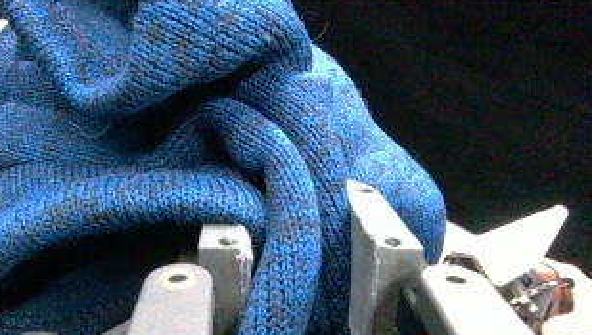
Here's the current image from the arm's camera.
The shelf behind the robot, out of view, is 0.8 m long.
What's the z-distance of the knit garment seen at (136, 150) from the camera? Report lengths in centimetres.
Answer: The range from the camera to the knit garment seen at (136, 150) is 9.3 centimetres.
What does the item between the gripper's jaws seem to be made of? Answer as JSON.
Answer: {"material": "knitted yarn"}
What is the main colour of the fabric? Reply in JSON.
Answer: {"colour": "blue"}
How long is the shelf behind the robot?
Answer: The shelf behind the robot is 0.8 m long.
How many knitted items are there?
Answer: Just one.
